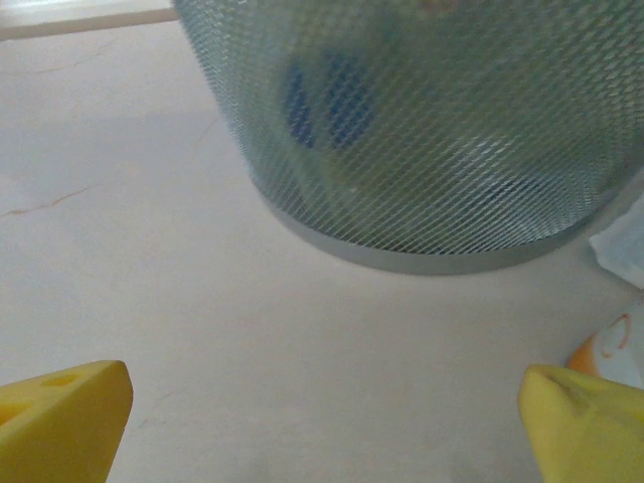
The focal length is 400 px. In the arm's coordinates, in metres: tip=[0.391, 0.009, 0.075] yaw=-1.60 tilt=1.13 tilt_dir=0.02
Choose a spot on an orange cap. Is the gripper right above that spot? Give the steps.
Orange cap: at (612, 352)
Going straight down, the gripper lands at: (341, 437)
Gap right in the image ~ 0.081 m
Gap up in the image ~ 0.014 m
Image right, in the arm's axes = (cos(yaw), sin(yaw)) = (cos(-1.60), sin(-1.60)) = (-0.029, -1.000)
Image up, in the arm's axes = (-sin(yaw), cos(yaw)) = (1.000, -0.029)
Move = gap right * image right + gap up * image up = 0.081 * (-0.029, -1.000) + 0.014 * (1.000, -0.029) = (0.012, -0.081) m
Goal = tip + move = (0.391, 0.009) + (0.012, -0.081) = (0.403, -0.072) m
Length of the move = sqrt(0.012**2 + (-0.081)**2) = 0.082 m
Lined up (within 0.02 m)? 0.082 >= 0.02, so no
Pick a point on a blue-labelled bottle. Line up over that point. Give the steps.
Blue-labelled bottle: at (328, 101)
Going straight down, the gripper lands at: (341, 437)
Gap right in the image ~ 0.004 m
Gap up in the image ~ 0.071 m
Image right, in the arm's axes = (cos(yaw), sin(yaw)) = (cos(-1.60), sin(-1.60)) = (-0.029, -1.000)
Image up, in the arm's axes = (-sin(yaw), cos(yaw)) = (1.000, -0.029)
Move = gap right * image right + gap up * image up = 0.004 * (-0.029, -1.000) + 0.071 * (1.000, -0.029) = (0.071, -0.006) m
Goal = tip + move = (0.391, 0.009) + (0.071, -0.006) = (0.462, 0.003) m
Length of the move = sqrt(0.071**2 + (-0.006)**2) = 0.071 m
Lined up before moving (within 0.02 m)? 0.071 >= 0.02, so no
